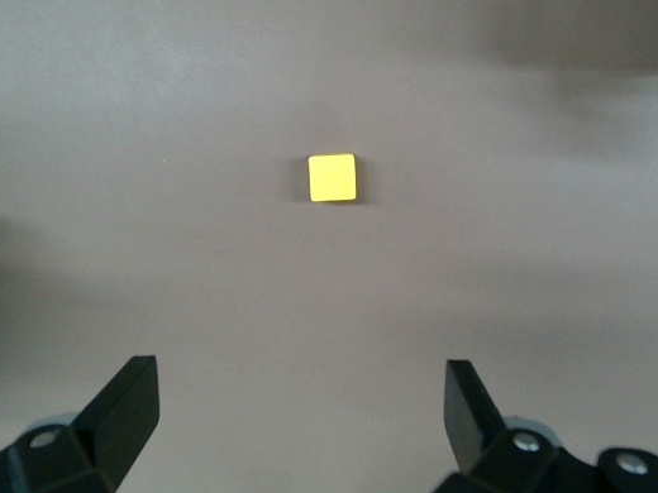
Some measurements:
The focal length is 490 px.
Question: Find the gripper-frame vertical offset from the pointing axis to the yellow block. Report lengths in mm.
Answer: up: 43 mm

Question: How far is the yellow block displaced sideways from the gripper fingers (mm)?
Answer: right: 6 mm

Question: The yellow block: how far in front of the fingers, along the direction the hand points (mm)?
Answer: ~376 mm

